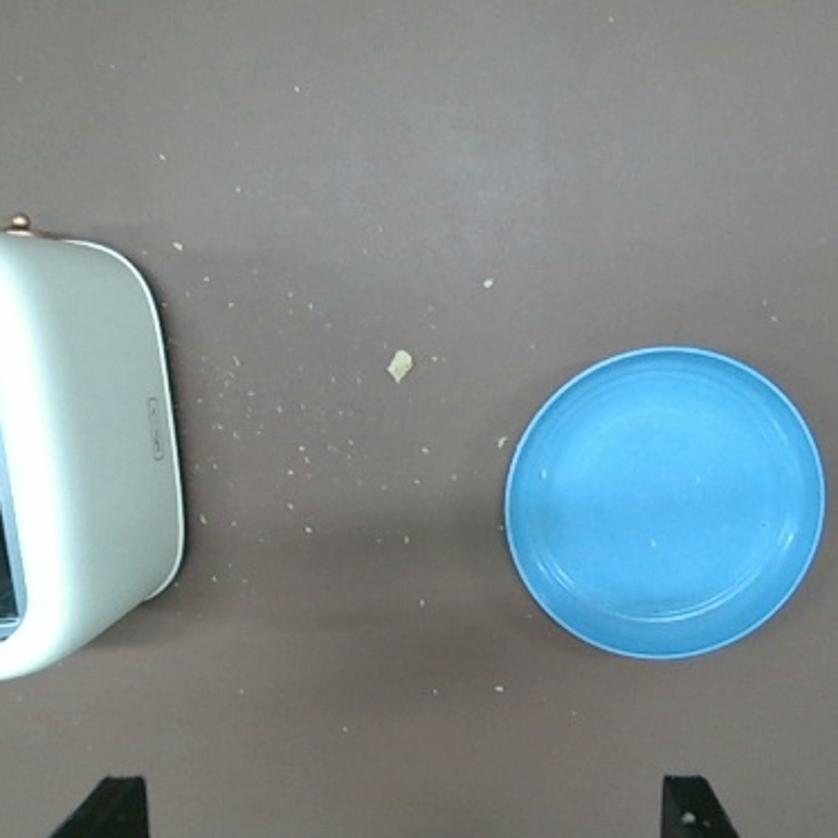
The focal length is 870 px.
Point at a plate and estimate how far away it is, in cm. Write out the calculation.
Position in the image: (663, 484)
Opposite edges: (506, 502), (823, 502)
Apparent span = 823 - 506 = 317 px
True span ≈ 19.7 cm
Depth = focal length · true span / apparent span = 870 · 19.7 / 317 = 54.1 cm
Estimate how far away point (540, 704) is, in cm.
59.1
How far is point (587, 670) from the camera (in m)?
0.586
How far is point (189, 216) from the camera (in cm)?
54.3
